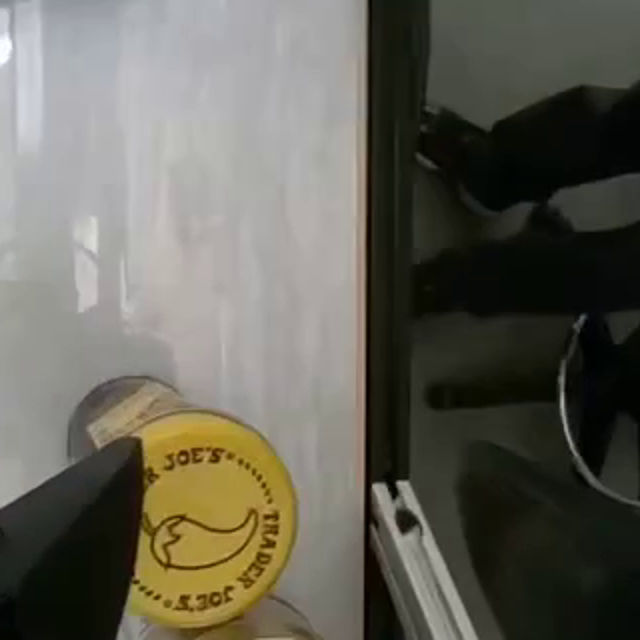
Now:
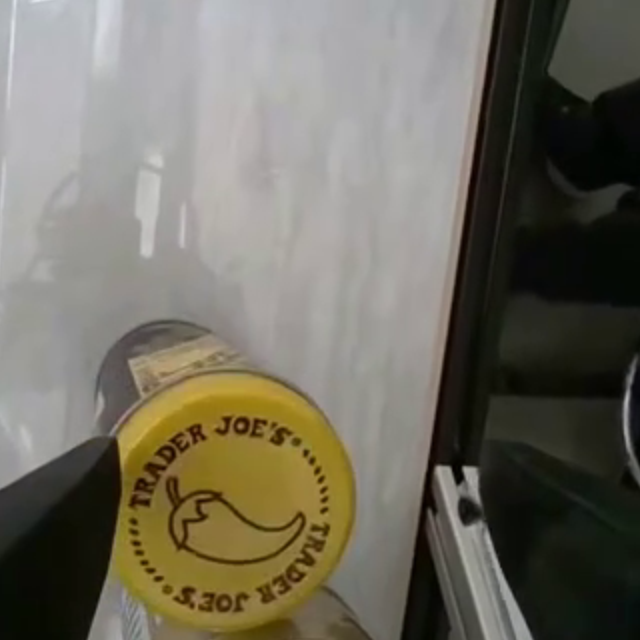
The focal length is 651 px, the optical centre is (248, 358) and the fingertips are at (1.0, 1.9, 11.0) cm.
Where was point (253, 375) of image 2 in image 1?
[202, 413]
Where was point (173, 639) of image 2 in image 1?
out of view
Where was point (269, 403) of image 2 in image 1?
[218, 434]
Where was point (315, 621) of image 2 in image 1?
[273, 619]
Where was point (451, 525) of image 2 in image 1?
[391, 535]
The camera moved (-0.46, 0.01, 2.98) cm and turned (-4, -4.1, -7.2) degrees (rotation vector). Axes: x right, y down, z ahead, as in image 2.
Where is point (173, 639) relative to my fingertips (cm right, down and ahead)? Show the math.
Same point in image 1: out of view, so can't triangulate
Depth by eye ≈ 13.7 cm
Right of the camera = (x - centre x) * depth / focal length = (173 - 248) * 13.7 / 651 = -1.6 cm
Down from the camera = (y - centre y) * depth / focal length = (639 - 358) * 13.7 / 651 = 5.9 cm
From the fingertips = (right, down, depth) - fingertips = (-1.6, 5.9, 13.7) - (1.0, 1.9, 11.0) = (-2.6, 4.0, 2.7) cm
Between the fingers? no
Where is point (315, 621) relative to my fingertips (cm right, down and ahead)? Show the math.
Same point in image 1: (273, 619)
Lens distortion: small
Without the rotation = (273, 619) rotated by (4, 4.1, 7.2) degrees = (289, 572)
Shift in y = 572 - 621 = -49 px
Pixels from centre = 572 - 358 = 214 px
Depth = (focal length * move down - pixels from centre * move ahead) / shift = (651 * 0.01 - 214 * 2.98) / (-49) = (6.51 - 637.72) / (-49) = -631.21 / (-49) = 12.9 cm
Right of the camera = (x - centre x) * depth / focal length = (315 - 248) * 12.9 / 651 = 1.3 cm
Down from the camera = (y - centre y) * depth / focal length = (621 - 358) * 12.9 / 651 = 5.2 cm
From the fingertips = (right, down, depth) - fingertips = (1.3, 5.2, 12.9) - (1.0, 1.9, 11.0) = (0.3, 3.3, 1.9) cm
Between the fingers? no
